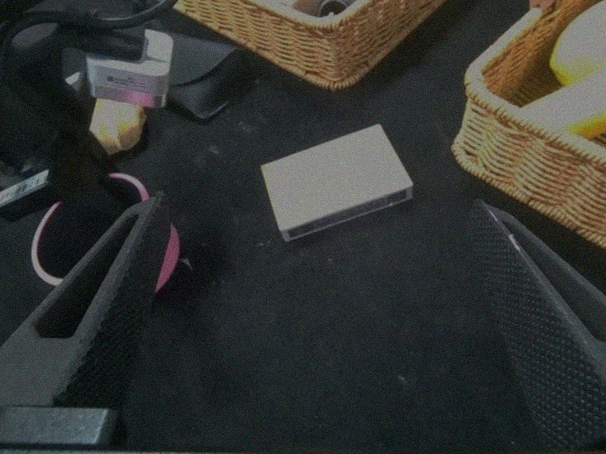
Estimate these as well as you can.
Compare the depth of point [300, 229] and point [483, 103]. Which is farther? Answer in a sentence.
Seen from the camera, of point [300, 229] and point [483, 103] the further one is point [300, 229].
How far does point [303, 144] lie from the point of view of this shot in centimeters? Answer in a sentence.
From the viewpoint of this photo, point [303, 144] is 33.9 centimetres away.
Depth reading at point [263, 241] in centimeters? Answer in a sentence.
The camera is separated from point [263, 241] by 30.0 centimetres.
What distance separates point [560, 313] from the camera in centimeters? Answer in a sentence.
The range from the camera to point [560, 313] is 7.9 centimetres.
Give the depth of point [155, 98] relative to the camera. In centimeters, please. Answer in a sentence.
The distance from the camera to point [155, 98] is 23.1 centimetres.
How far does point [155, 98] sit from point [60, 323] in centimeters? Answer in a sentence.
The distance from point [60, 323] to point [155, 98] is 17.9 centimetres.
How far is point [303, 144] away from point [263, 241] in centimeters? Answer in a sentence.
The direct distance between point [303, 144] and point [263, 241] works out to 9.3 centimetres.
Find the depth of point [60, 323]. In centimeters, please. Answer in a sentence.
In camera coordinates, point [60, 323] has a depth of 8.2 centimetres.
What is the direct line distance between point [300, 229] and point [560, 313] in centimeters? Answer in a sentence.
The vector from point [300, 229] to point [560, 313] has a length of 21.7 centimetres.
